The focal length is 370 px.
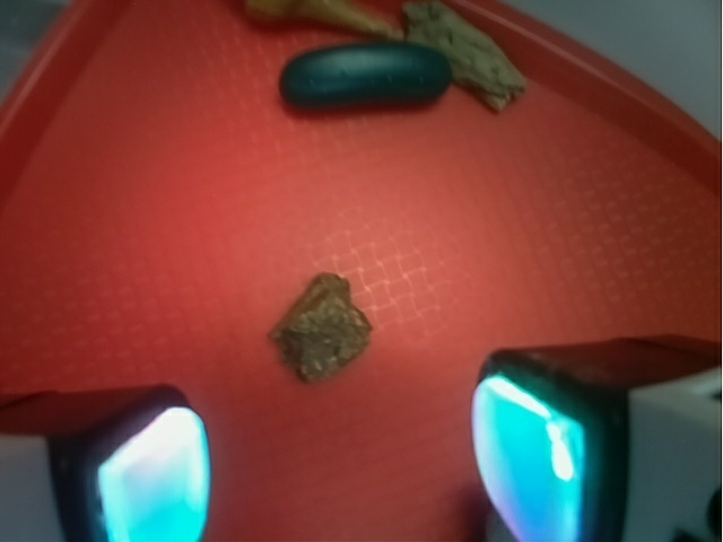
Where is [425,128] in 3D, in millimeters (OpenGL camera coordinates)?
(36, 65, -161)

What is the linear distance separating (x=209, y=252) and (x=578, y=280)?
0.158 metres

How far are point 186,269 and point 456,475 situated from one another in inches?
5.44

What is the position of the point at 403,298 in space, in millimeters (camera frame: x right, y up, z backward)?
(25, -9, -154)

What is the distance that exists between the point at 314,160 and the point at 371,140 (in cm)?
2.6

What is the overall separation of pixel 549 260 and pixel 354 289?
86 mm

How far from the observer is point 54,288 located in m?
0.146

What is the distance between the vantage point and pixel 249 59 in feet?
0.527

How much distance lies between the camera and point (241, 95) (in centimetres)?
15.9

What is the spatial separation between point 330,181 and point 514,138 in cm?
8.5

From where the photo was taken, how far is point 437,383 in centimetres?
15.1

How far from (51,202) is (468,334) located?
7.27 inches

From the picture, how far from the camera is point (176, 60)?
0.159 m

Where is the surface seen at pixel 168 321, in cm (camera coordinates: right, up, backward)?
(-7.0, -1.8, -14.8)

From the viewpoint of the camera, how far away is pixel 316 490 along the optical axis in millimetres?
144

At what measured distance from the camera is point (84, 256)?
148 millimetres

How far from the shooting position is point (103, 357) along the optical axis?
0.475 ft

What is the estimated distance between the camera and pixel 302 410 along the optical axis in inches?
5.79
